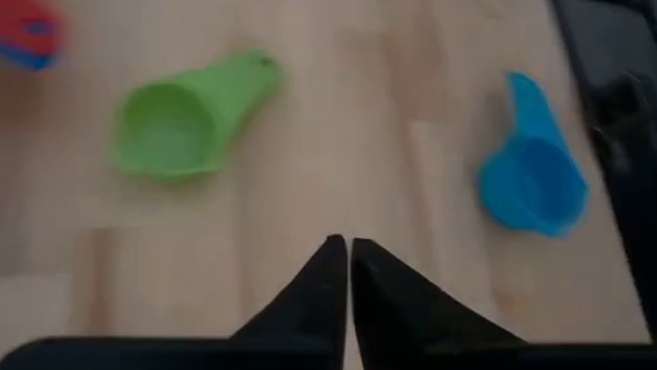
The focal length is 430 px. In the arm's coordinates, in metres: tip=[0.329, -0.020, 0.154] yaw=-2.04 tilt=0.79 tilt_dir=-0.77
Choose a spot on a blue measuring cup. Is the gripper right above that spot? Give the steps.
Blue measuring cup: pixel (533, 186)
Where the gripper would land: (253, 321)
Gap right in the image ≈ 0.208 m
Gap up in the image ≈ 0.103 m
Image right, in the arm's axes = (cos(yaw), sin(yaw)) = (cos(-2.04), sin(-2.04)) = (-0.452, -0.892)
Image up, in the arm's axes = (-sin(yaw), cos(yaw)) = (0.892, -0.452)
Move = gap right · image right + gap up · image up = 0.208 · (-0.452, -0.892) + 0.103 · (0.892, -0.452) = (-0.002, -0.232) m
Target = tip + move = (0.329, -0.020) + (-0.002, -0.232) = (0.327, -0.252) m
Length of the move = √((-0.002)² + (-0.232)²) = 0.232 m
Lined up (within 0.02 m)? 0.232 ≥ 0.02, so no
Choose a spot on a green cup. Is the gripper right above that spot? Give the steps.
Green cup: pixel (183, 114)
Where the gripper would land: (253, 321)
Gap right in the image ≈ -0.053 m
Gap up in the image ≈ 0.116 m
Image right, in the arm's axes = (cos(yaw), sin(yaw)) = (cos(-2.04), sin(-2.04)) = (-0.452, -0.892)
Image up, in the arm's axes = (-sin(yaw), cos(yaw)) = (0.892, -0.452)
Move = gap right · image right + gap up · image up = -0.053 · (-0.452, -0.892) + 0.116 · (0.892, -0.452) = (0.127, -0.005) m
Target = tip + move = (0.329, -0.020) + (0.127, -0.005) = (0.456, -0.025) m
Length of the move = √(0.127² + (-0.005)²) = 0.127 m
Lined up (within 0.02 m)? 0.127 ≥ 0.02, so no
